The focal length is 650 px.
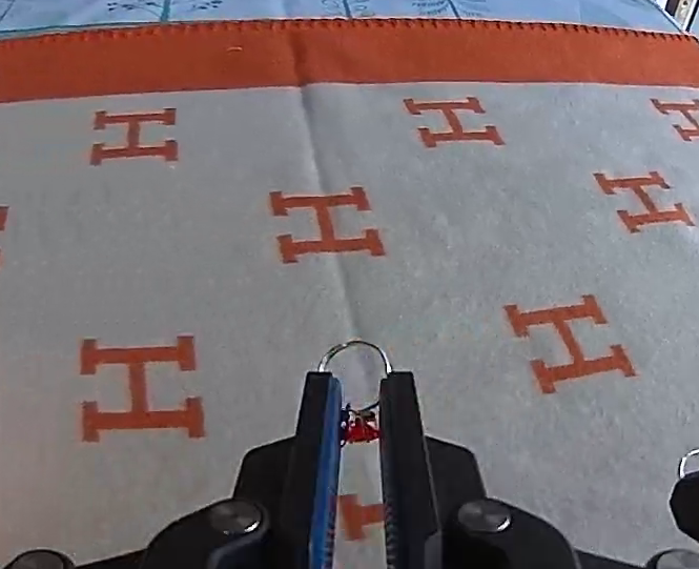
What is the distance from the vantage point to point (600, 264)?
0.951ft

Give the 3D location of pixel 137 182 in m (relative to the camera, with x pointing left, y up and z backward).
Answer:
(0.103, 0.048, -0.297)

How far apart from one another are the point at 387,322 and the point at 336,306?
0.070 feet

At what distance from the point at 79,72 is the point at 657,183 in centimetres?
34.6

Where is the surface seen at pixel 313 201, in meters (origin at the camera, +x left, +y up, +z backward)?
(0.017, 0.039, -0.300)

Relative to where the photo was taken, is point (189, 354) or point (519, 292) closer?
point (189, 354)

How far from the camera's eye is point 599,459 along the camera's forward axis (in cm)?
22.7

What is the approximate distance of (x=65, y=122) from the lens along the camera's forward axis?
320 mm

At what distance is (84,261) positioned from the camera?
0.867ft

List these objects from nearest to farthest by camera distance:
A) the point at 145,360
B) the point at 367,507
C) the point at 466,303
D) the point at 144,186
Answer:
the point at 367,507 < the point at 145,360 < the point at 466,303 < the point at 144,186

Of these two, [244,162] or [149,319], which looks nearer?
[149,319]

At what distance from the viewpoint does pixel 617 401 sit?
24.3cm

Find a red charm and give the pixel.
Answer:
(364, 427)

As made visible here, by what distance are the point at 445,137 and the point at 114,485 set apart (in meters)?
0.239

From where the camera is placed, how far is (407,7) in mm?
435

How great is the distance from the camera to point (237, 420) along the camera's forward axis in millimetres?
227

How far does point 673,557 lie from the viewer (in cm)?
6.8

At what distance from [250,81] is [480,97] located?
13.7 cm
